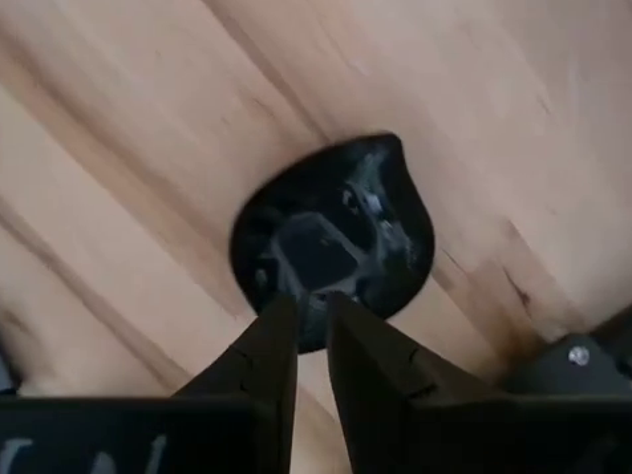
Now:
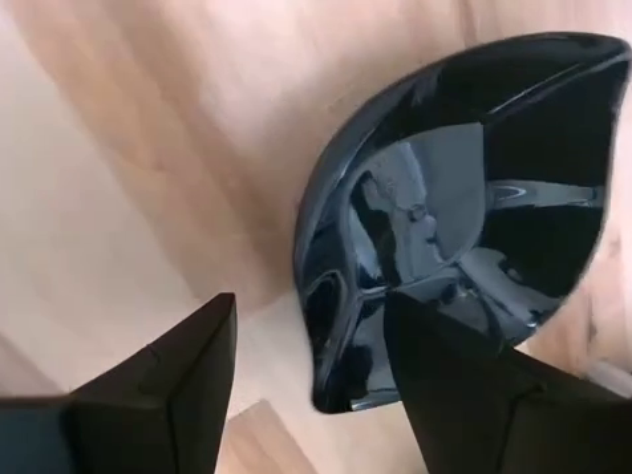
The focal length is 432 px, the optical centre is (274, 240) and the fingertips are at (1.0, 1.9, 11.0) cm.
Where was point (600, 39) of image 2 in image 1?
[379, 138]
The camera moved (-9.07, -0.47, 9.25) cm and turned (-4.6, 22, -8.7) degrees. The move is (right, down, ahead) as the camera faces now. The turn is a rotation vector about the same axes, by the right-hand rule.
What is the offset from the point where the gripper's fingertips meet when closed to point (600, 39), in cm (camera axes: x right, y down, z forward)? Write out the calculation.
Match in image 1: (379, 138)
Lens distortion: small
With the camera's turn undone = (379, 138) rotated by (4.6, -22, 8.7) degrees = (229, 108)
Shift in x = 229 - 600 = -371 px
Pixels from centre = 229 - 274 = -45 px
Depth = (focal length * move right - pixels from centre * move ahead) / shift = (432 * (-9.07) - (-45) * 9.25) / (-371) = (-3918.24 - (-416.25)) / (-371) = -3501.99 / (-371) = 9.4 cm
Right of the camera = (x - centre x) * depth / focal length = (600 - 274) * 9.4 / 432 = 7.1 cm
Down from the camera = (y - centre y) * depth / focal length = (39 - 240) * 9.4 / 432 = -4.4 cm
Offset = (right, down, depth) - fingertips = (7.1, -4.4, 9.4) - (1.0, 1.9, 11.0) = (6.1, -6.3, -1.6) cm
If I closed now, would that point be between the fingertips? no
